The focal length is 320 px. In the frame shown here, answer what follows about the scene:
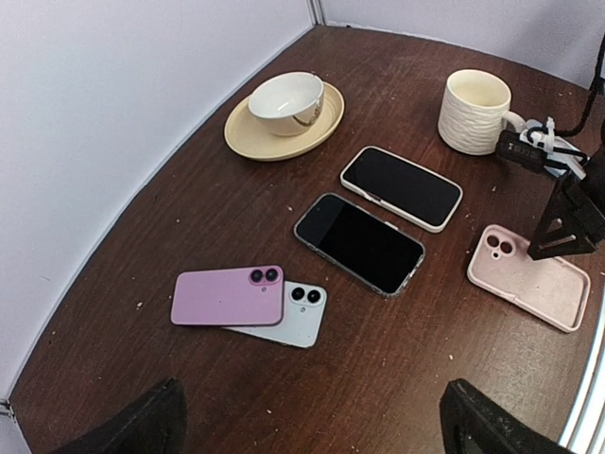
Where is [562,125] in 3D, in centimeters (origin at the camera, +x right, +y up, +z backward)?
(41.8, 18.5, -39.2)

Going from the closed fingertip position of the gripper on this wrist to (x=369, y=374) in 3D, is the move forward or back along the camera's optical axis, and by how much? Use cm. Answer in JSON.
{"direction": "forward", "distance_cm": 20.5}

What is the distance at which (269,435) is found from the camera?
0.933 ft

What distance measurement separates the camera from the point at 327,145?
46.4cm

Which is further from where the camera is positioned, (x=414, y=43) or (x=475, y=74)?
(x=414, y=43)

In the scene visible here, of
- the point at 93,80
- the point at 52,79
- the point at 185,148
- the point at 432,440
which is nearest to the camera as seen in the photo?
the point at 432,440

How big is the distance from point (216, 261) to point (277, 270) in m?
0.097

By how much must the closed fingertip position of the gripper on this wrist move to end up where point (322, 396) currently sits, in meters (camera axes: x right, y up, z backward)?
(0.011, -0.109, -0.202)

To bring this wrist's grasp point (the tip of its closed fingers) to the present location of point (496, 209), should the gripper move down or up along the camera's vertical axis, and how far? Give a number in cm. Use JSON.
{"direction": "up", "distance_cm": 8.7}

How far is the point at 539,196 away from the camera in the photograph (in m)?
0.346

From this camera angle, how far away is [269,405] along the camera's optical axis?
0.988 feet

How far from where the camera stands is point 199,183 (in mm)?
486

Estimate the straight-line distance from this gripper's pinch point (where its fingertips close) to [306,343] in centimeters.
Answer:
23.5

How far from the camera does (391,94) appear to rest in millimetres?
497

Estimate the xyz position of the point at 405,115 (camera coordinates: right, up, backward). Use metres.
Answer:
(0.148, 0.191, -0.463)

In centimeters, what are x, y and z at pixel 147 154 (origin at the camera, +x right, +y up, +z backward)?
(-30.5, 15.4, -52.9)

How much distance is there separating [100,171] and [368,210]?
1.469 ft

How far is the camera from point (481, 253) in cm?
33.0

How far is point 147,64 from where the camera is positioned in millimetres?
451

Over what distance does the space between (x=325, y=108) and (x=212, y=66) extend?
27.3cm

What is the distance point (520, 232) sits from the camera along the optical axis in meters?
0.331

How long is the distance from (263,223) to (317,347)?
0.178 metres

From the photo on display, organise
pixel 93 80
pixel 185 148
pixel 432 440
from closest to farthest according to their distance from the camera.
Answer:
pixel 432 440 → pixel 93 80 → pixel 185 148

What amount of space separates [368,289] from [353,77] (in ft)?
1.345

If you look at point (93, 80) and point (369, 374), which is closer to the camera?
point (369, 374)

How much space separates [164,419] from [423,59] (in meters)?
0.669
